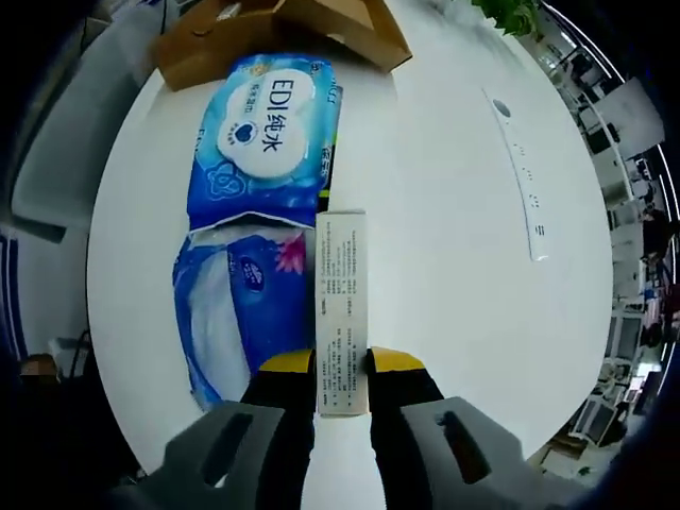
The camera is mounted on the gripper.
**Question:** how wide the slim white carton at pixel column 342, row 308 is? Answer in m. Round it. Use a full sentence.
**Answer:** The breadth of the slim white carton at pixel column 342, row 308 is about 0.03 metres.

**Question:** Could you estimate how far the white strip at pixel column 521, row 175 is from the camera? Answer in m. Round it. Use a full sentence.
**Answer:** In camera coordinates, the white strip at pixel column 521, row 175 has a depth of 0.23 metres.

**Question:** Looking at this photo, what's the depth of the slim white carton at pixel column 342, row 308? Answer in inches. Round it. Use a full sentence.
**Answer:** The distance from the camera to the slim white carton at pixel column 342, row 308 is 4 inches.

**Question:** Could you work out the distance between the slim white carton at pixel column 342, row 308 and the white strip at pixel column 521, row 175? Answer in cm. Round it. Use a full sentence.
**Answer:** The direct distance between the slim white carton at pixel column 342, row 308 and the white strip at pixel column 521, row 175 works out to 31 centimetres.

